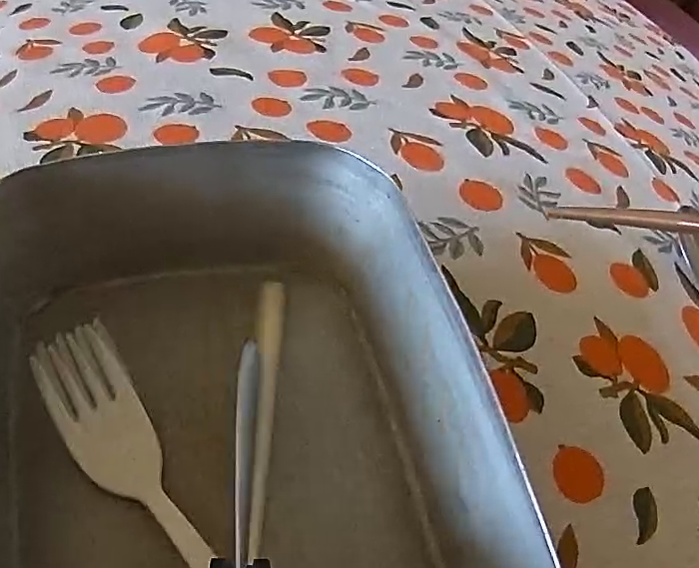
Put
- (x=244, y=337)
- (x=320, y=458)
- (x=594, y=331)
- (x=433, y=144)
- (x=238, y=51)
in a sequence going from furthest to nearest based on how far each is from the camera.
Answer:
(x=238, y=51), (x=433, y=144), (x=594, y=331), (x=244, y=337), (x=320, y=458)

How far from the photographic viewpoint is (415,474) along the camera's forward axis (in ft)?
0.565

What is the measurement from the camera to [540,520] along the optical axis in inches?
4.51

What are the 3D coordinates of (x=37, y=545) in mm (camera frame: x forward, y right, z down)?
(136, -82, 67)

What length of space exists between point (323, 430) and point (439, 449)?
37 mm

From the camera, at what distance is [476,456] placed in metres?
0.140

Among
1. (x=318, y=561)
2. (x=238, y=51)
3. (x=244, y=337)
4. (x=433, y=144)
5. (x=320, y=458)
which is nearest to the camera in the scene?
(x=318, y=561)

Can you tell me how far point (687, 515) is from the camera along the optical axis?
7.39 inches

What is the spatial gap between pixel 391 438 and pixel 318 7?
1.096ft

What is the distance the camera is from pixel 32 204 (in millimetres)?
161

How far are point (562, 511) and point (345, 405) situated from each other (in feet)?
0.256

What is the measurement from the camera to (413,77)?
351 mm

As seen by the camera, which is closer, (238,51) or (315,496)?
(315,496)

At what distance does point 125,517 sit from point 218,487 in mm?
27

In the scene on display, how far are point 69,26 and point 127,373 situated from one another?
0.281 metres

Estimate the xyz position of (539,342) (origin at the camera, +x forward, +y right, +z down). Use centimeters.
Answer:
(22.4, 7.2, 1.9)

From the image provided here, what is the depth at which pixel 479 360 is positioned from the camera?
0.139 metres

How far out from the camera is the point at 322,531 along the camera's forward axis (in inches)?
6.16

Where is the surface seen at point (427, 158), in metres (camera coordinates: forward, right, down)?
(0.291, 0.038, -0.061)

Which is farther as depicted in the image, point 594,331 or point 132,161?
point 594,331

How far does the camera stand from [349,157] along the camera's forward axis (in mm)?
184

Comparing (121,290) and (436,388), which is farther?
(121,290)

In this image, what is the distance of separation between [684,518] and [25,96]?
0.351 metres
